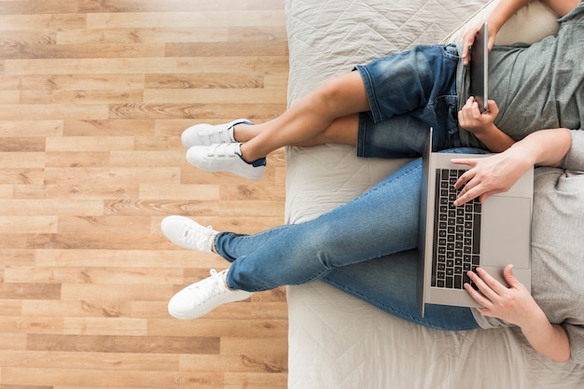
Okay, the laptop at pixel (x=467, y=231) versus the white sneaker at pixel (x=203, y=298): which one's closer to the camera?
the laptop
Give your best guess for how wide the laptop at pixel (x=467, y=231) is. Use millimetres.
about 353 millimetres
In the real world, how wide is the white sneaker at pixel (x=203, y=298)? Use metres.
about 0.094 metres
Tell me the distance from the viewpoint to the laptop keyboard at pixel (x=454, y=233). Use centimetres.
about 168.4 centimetres
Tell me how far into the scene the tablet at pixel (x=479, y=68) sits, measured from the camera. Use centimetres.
about 165.4 centimetres
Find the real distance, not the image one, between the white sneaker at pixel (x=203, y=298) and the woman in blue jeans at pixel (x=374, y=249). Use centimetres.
about 55.5 centimetres
